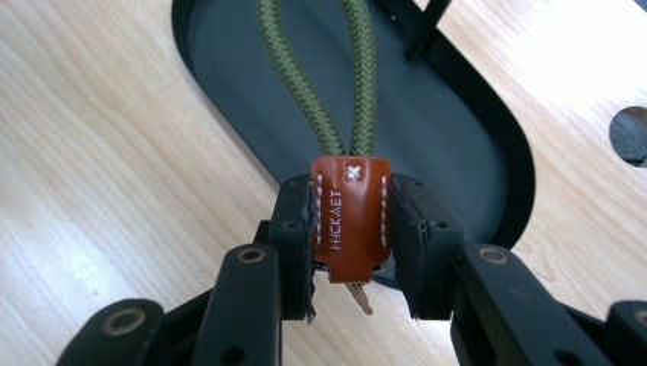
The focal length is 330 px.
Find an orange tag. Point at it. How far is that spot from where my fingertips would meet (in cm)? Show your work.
Where the fingertips would meet: pixel (349, 202), depth ~ 11.2 cm
Orange tag: pixel (351, 179), depth ~ 8.2 cm
Forward = object depth - fingertip depth = 8.2 - 11.2 = -3.0 cm
Right of the fingertips ~ -0.2 cm
Down from the fingertips ~ -0.7 cm
Distance = sqrt(forward**2 + right**2 + down**2) = sqrt((-3.0)**2 + (-0.2)**2 + (-0.7)**2) = 3.1 cm
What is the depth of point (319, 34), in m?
0.26
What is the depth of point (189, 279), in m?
0.23
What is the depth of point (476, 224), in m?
0.24
